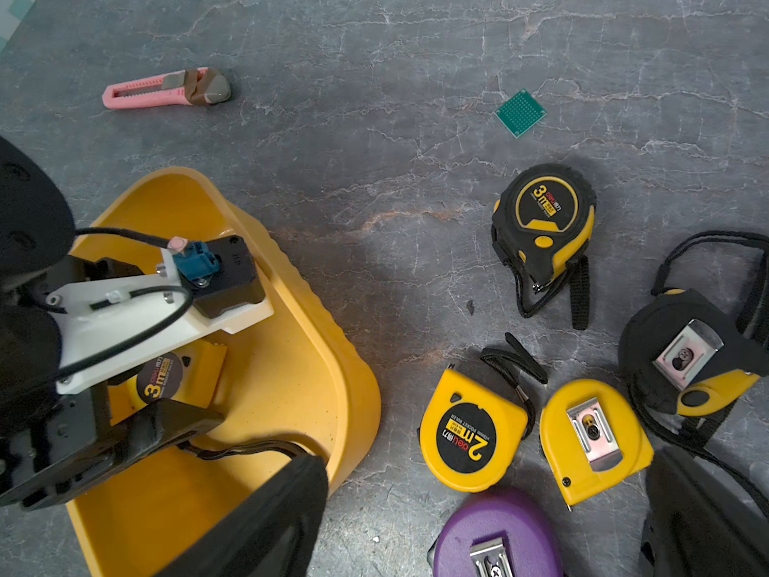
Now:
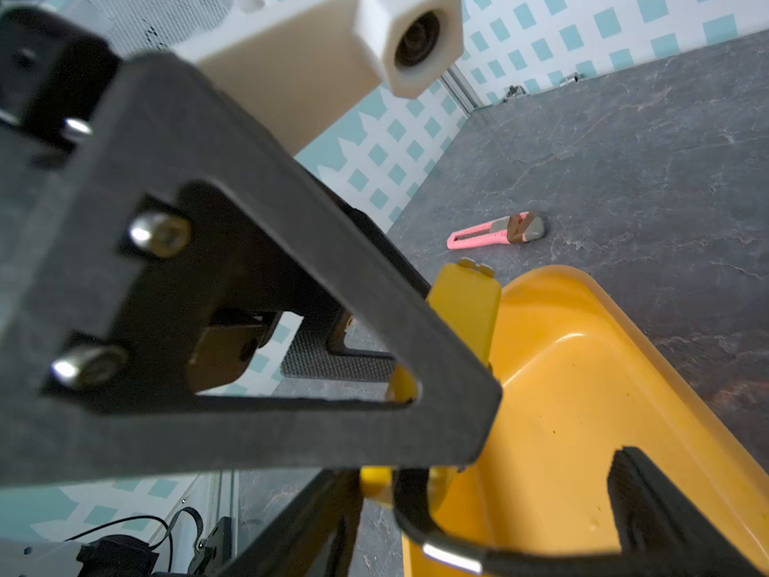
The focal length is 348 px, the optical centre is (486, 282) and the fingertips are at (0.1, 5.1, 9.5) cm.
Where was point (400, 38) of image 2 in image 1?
out of view
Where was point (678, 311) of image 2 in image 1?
[344, 169]
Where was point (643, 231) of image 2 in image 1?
[321, 99]
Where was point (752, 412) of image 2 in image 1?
[380, 232]
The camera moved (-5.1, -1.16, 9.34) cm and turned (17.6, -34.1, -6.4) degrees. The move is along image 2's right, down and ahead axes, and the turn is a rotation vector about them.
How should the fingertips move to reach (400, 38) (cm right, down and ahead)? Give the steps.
Match in image 1: out of view, so can't triangulate
Estimated depth ≈ 10.5 cm
Right of the camera ≈ -2.6 cm
Down from the camera ≈ -6.9 cm
From the fingertips = (right, down, depth) − fingertips = (-2.6, -6.9, 10.5) − (0.1, 5.1, 9.5) = (-2.7, -12.0, 1.0) cm
Would the fingertips close on that exact spot? no
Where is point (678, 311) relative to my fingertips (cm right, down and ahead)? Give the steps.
Match in image 1: (344, 169)
Lens distortion: small
Without the rotation = (344, 169) rotated by (-17.6, 34.1, 6.4) degrees = (568, 283)
Parallax in x = 568 − 678 = -110 px
Pixels from centre = 568 − 486 = 82 px
Depth = (focal length × move right − pixels from centre × move ahead) / parallax = (348 × (-5.1) − 82 × 9.34) / (-110) = (-1774.8 − 765.88) / (-110) = -2540.68 / (-110) = 23.1 cm
Right of the camera = (x − centre x) × depth / focal length = (678 − 486) × 23.1 / 348 = 12.7 cm
Down from the camera = (y − centre y) × depth / focal length = (311 − 282) × 23.1 / 348 = 1.9 cm
From the fingertips = (right, down, depth) − fingertips = (12.7, 1.9, 23.1) − (0.1, 5.1, 9.5) = (12.6, -3.2, 13.6) cm
Would the fingertips close on that exact spot? no
